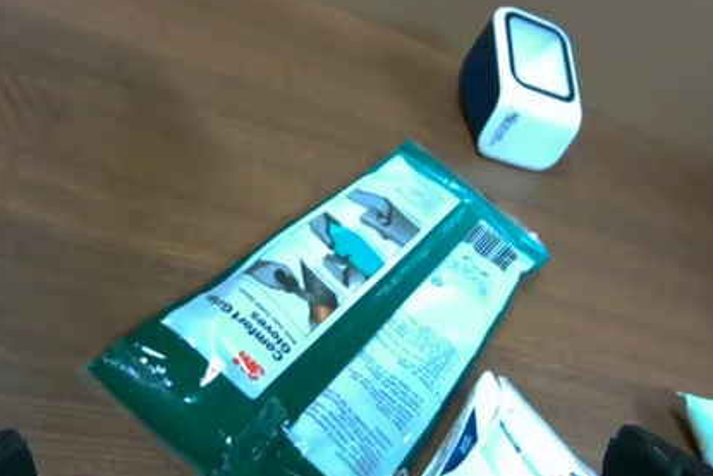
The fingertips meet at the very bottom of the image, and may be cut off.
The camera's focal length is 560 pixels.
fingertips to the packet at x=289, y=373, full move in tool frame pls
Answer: 1.5 centimeters left, 9.6 centimeters down, 15.0 centimeters forward
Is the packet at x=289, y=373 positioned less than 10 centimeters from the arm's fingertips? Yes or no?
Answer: no
